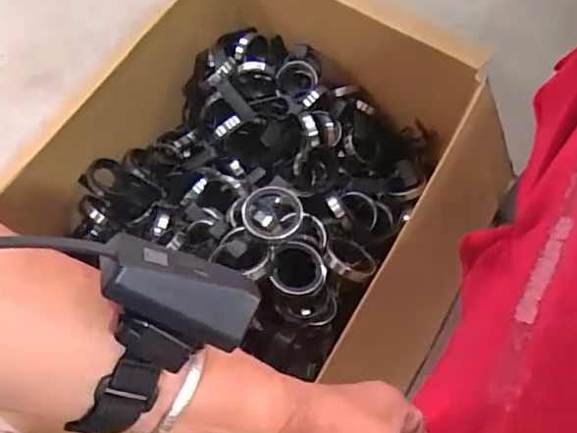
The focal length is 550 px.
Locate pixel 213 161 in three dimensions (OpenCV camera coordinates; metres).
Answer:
(-0.124, -0.090, 0.904)

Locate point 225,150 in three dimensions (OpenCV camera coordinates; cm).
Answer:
(-10.4, -10.8, 90.3)

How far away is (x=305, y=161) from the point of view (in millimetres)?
873

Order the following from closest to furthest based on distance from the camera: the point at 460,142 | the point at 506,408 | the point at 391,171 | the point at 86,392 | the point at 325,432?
the point at 86,392 < the point at 325,432 < the point at 506,408 < the point at 460,142 < the point at 391,171

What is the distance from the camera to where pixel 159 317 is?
23.7cm

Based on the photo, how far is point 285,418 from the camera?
282 mm

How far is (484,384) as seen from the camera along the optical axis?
33.2cm

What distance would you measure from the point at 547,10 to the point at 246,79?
2.906 feet

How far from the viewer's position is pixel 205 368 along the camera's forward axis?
269mm

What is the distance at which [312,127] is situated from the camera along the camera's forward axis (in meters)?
0.867

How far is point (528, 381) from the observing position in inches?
12.62

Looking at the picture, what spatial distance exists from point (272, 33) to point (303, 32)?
0.061m

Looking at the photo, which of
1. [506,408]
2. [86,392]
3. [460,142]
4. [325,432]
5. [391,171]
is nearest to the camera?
[86,392]

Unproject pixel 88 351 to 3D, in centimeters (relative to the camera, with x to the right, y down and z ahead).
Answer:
(-8.9, 6.0, 24.4)

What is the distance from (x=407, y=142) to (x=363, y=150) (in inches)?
3.42

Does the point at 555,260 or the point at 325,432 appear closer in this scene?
the point at 325,432

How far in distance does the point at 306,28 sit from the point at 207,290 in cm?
80.7

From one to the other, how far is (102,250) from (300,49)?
0.733 metres

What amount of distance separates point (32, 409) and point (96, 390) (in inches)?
1.19

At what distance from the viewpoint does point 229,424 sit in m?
0.281

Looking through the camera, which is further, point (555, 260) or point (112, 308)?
point (555, 260)

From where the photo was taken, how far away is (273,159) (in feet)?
2.923

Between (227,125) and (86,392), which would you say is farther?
(227,125)
